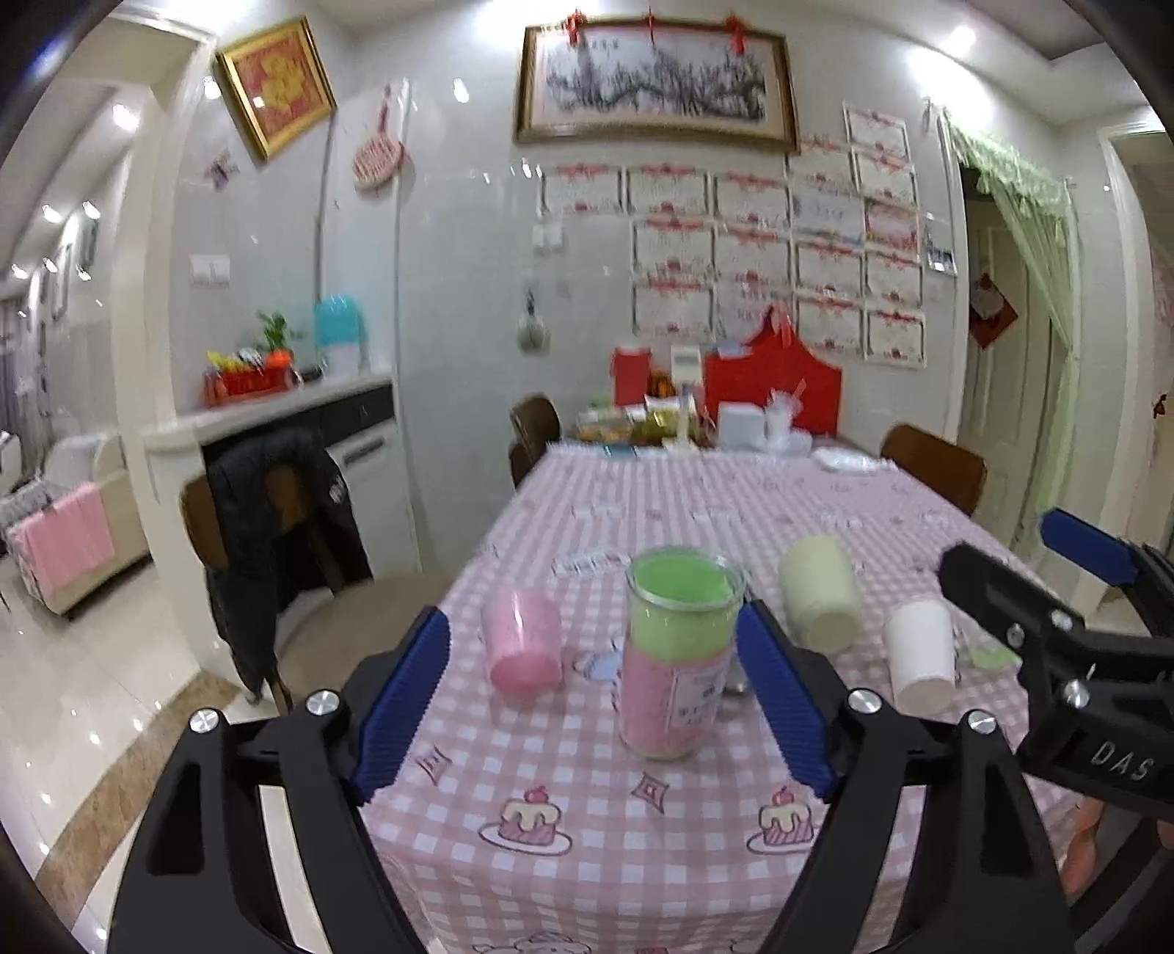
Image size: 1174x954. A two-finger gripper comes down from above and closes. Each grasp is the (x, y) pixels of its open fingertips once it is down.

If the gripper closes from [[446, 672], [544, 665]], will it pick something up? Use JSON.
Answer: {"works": false, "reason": "finger_hits_object"}

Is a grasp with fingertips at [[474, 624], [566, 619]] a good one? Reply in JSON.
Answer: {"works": true}

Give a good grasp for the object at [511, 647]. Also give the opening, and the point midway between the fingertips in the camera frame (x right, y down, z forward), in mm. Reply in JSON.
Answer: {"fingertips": [[471, 647], [575, 640]], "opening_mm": 82, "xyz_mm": [-52, 120, 336]}

